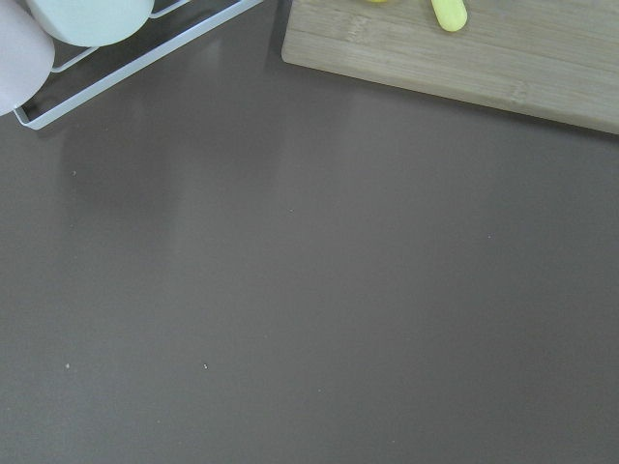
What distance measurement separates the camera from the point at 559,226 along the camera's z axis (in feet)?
1.179

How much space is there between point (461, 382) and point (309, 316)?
132mm

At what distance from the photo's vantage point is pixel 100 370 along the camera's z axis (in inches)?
14.03

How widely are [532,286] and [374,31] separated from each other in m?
0.237

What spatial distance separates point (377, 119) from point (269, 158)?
9.2 cm

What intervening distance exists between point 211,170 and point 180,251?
0.069 metres

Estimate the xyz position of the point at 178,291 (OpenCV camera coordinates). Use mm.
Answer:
(-105, 45, 358)

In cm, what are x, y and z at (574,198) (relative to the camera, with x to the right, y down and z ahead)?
(21.2, -2.9, 36.0)

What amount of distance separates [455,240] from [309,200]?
12.1 centimetres

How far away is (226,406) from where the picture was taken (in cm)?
35.6

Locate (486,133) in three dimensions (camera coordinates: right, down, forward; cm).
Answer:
(14.1, -8.1, 36.0)

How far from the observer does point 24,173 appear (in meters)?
0.359

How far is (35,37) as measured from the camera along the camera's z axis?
0.841 feet

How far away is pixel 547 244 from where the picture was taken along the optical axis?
35.9cm

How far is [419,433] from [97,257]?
0.291m

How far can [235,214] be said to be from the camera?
1.177ft

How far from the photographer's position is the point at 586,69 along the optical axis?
0.348 metres

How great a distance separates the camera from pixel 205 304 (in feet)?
1.174
